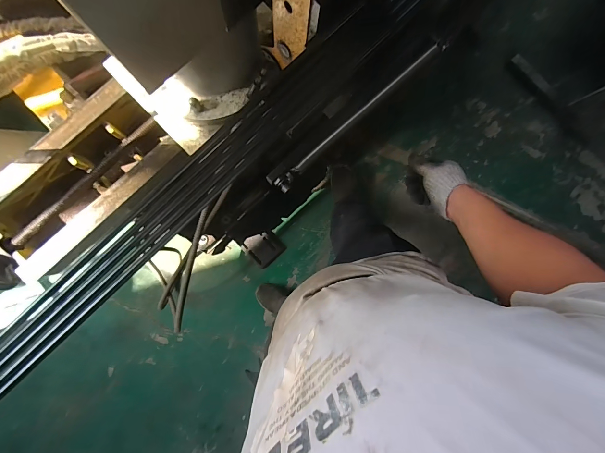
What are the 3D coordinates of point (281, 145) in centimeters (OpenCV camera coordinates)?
(-3.0, -11.3, 43.3)

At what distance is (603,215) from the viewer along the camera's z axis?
163.7cm

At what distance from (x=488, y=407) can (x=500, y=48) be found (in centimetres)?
196.2

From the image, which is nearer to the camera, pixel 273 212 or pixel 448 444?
pixel 448 444

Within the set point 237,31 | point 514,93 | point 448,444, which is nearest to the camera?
point 448,444

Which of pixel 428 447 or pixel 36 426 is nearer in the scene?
pixel 428 447

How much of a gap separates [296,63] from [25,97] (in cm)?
94.6

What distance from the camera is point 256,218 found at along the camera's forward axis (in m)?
1.410

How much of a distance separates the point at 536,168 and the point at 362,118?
988 millimetres

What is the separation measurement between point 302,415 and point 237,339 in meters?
1.257

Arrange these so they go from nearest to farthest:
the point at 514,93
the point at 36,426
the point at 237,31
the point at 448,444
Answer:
the point at 448,444
the point at 237,31
the point at 36,426
the point at 514,93

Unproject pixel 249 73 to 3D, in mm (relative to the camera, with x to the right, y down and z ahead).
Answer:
(-129, -367, 748)

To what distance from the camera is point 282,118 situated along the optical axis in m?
0.402

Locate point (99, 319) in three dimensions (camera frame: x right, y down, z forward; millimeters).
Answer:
(-887, 407, 1335)

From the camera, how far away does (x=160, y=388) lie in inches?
53.33

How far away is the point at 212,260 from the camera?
1386 mm

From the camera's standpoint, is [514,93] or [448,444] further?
[514,93]

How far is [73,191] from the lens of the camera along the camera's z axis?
32.89 inches

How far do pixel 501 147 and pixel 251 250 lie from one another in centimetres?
134.9

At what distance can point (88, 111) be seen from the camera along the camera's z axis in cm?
81.4

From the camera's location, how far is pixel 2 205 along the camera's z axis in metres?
0.805

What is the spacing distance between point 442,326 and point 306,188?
4.132 feet

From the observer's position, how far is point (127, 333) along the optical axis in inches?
53.05
